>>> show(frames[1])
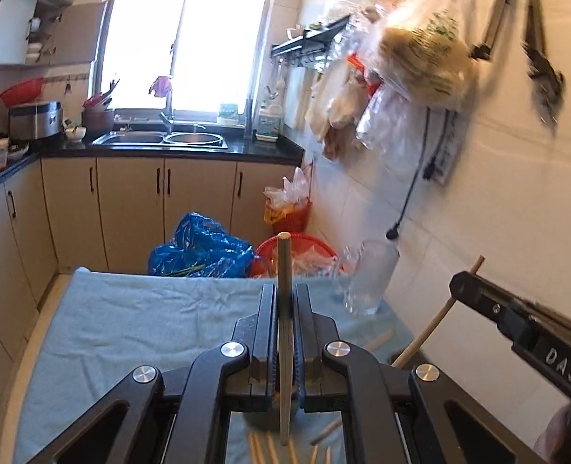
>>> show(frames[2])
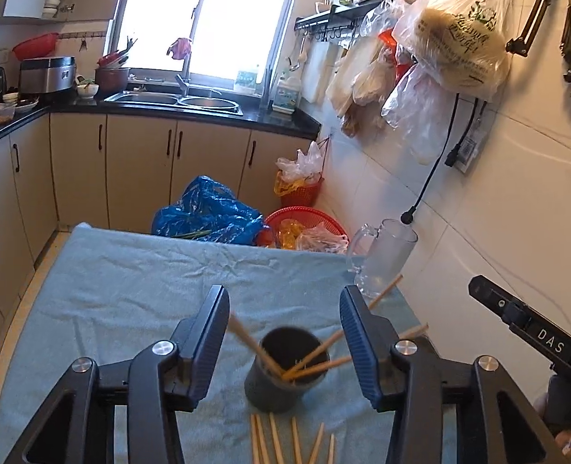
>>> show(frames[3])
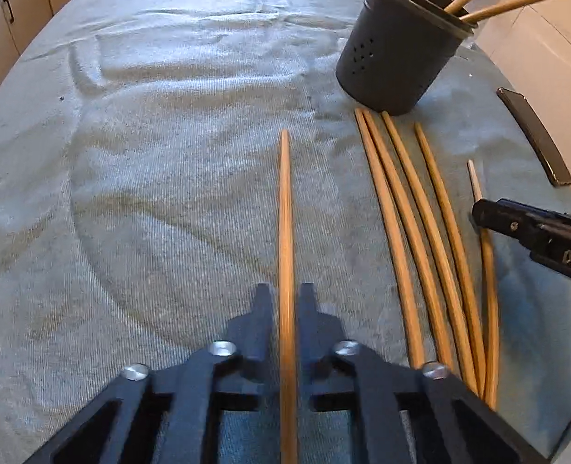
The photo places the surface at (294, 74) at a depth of 8 inches.
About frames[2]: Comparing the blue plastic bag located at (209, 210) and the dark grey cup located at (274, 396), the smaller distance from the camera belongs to the dark grey cup.
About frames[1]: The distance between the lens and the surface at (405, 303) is 29 inches.
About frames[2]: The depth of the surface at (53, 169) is 45 inches.
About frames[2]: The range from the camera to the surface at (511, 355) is 16 inches.
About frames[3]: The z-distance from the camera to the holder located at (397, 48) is 6 inches.
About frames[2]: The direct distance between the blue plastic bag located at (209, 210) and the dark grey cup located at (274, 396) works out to 27 inches.
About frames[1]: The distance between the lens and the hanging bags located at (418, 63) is 18 inches.
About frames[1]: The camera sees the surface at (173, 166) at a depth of 51 inches.
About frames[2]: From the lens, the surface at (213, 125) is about 50 inches away.
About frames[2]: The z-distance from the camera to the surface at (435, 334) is 25 inches.
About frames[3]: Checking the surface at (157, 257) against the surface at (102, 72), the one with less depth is the surface at (157, 257).
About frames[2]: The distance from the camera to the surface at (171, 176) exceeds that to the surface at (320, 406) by 40 inches.
